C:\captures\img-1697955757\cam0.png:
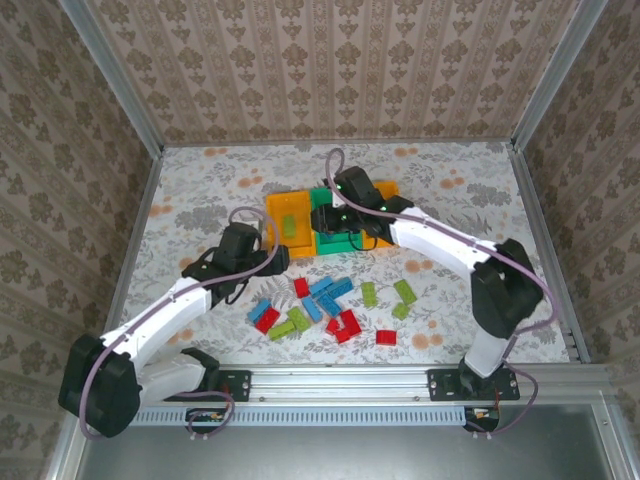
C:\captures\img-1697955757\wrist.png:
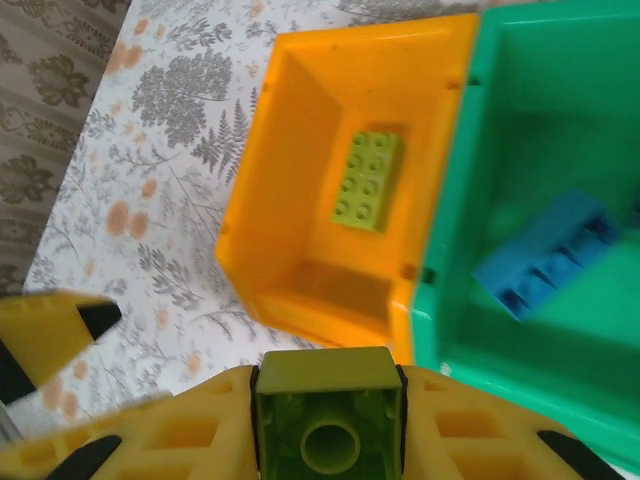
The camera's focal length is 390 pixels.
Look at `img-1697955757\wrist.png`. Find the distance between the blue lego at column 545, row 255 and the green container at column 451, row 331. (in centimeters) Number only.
5.7
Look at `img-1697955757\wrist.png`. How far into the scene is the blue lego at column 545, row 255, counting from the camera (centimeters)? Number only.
18.2
